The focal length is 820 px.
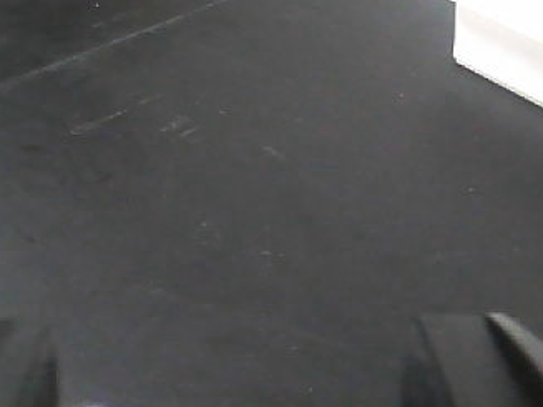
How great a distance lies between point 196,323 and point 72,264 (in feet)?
0.23

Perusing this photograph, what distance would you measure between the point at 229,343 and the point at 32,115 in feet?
0.66

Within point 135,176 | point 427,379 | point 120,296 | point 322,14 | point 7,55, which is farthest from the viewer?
point 322,14

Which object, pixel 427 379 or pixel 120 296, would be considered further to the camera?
pixel 120 296

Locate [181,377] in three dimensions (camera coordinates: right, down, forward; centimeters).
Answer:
(-3.6, 7.0, 33.2)

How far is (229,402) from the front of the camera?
32.4cm

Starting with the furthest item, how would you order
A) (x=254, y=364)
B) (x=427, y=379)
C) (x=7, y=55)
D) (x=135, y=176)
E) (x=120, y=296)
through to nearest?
(x=7, y=55)
(x=135, y=176)
(x=120, y=296)
(x=254, y=364)
(x=427, y=379)

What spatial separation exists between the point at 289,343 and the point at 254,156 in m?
0.12

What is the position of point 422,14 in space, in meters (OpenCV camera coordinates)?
(0.102, -0.128, 0.555)

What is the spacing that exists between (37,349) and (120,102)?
0.38 meters

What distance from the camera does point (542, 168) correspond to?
434mm

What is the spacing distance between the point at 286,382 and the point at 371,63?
244 mm

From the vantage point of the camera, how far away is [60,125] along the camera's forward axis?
1.500 ft

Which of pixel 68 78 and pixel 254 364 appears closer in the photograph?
pixel 254 364

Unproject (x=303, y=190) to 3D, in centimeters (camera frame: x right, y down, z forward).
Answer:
(1.6, -0.7, 41.8)

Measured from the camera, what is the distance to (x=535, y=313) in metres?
0.36

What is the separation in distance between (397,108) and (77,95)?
18.8 centimetres

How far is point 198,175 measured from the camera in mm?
426

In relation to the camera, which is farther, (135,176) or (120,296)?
(135,176)

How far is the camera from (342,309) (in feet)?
1.18

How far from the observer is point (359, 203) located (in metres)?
0.41

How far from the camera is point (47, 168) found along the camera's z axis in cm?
42.8

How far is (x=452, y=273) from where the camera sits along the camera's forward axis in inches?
14.86
